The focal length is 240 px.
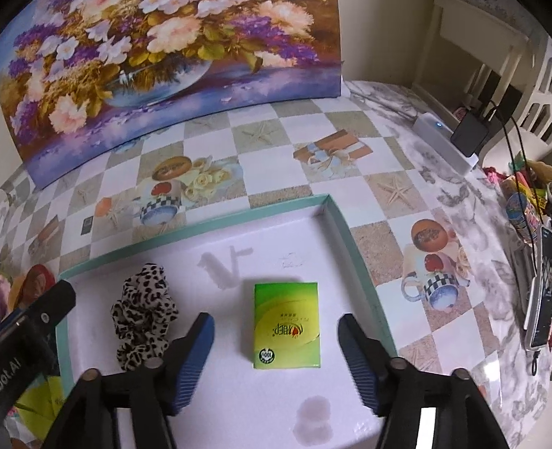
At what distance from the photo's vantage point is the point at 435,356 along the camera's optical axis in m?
0.155

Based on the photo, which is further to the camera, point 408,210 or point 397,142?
point 397,142

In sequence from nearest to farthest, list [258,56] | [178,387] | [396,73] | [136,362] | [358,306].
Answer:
[178,387], [136,362], [358,306], [258,56], [396,73]

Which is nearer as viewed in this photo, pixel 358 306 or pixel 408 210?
pixel 358 306

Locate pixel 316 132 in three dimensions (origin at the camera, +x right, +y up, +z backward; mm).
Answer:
(54, 124, -293)

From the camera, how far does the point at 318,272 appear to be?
0.649 ft

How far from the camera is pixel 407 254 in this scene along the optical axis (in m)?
0.208

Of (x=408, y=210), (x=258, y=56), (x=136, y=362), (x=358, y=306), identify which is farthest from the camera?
(x=258, y=56)

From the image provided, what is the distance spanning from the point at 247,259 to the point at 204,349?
119mm

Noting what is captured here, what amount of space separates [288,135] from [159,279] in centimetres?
22.9

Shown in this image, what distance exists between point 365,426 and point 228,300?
0.162 metres

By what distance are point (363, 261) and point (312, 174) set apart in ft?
0.402

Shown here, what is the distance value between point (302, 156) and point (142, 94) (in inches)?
10.08

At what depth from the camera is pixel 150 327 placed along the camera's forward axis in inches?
6.00

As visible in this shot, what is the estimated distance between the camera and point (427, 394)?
5.1 cm

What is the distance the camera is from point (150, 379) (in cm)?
5.6

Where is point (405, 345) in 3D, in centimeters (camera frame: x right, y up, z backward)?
(11.6, -10.3, -16.4)

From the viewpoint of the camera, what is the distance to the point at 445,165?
278mm

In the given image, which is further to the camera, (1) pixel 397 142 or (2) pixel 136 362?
(1) pixel 397 142

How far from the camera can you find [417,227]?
224 millimetres

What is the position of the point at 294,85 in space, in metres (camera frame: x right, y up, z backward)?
(0.029, 0.221, -0.324)

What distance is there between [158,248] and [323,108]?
11.81 inches

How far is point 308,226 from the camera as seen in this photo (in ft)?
0.725
